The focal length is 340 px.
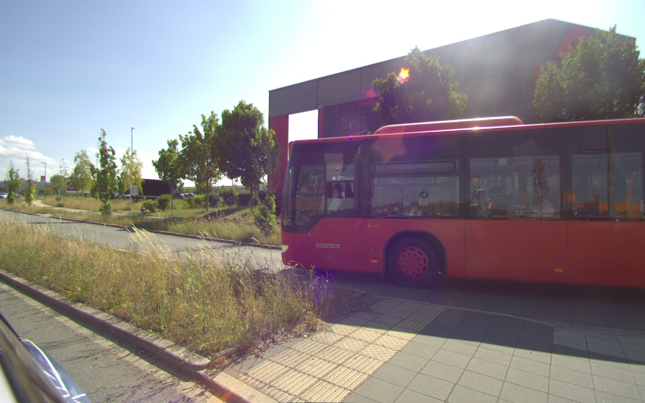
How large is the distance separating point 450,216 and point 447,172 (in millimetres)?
2542

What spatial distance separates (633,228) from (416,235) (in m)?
3.11

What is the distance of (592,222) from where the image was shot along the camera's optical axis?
16.9ft

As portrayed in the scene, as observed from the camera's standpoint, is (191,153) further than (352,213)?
Yes

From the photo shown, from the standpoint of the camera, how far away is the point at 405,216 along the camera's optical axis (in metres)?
5.99

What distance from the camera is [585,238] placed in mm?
5188

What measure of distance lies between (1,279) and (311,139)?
247 inches

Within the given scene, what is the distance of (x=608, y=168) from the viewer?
6999mm

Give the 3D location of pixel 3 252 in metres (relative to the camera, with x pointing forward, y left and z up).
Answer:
(7.25, 6.78, -1.10)

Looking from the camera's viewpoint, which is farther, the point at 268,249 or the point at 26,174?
the point at 26,174

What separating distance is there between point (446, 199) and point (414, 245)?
1003mm

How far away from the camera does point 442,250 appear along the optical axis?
5.84 metres

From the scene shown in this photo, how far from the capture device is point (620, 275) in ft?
16.5

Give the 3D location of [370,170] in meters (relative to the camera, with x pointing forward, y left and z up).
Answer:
(6.46, -1.01, 0.55)

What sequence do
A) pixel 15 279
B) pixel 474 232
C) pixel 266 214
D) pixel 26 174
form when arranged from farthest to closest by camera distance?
pixel 26 174 → pixel 266 214 → pixel 15 279 → pixel 474 232

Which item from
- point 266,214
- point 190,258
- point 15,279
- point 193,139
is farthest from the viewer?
point 193,139

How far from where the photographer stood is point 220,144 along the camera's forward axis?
2254cm

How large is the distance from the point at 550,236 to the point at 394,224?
7.88ft

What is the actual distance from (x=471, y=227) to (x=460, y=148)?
1.31m

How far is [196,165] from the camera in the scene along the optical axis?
2697 centimetres

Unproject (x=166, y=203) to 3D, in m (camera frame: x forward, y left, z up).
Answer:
(31.96, 14.40, -0.32)

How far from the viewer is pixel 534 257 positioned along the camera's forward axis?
537 cm

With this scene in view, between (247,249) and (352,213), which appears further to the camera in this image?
(247,249)
